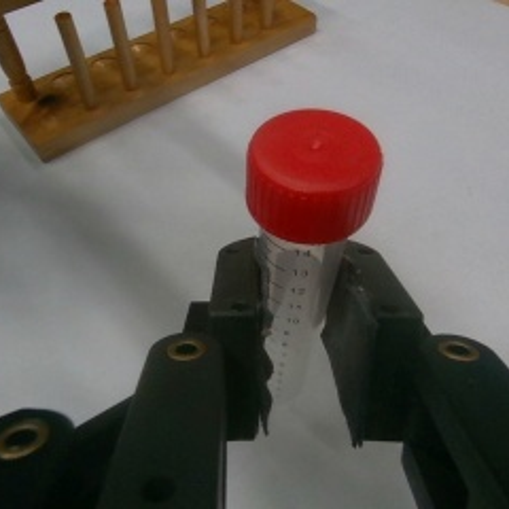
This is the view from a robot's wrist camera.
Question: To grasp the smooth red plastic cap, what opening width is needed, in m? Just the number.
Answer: 0.017

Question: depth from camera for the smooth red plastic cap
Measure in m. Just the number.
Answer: 0.060

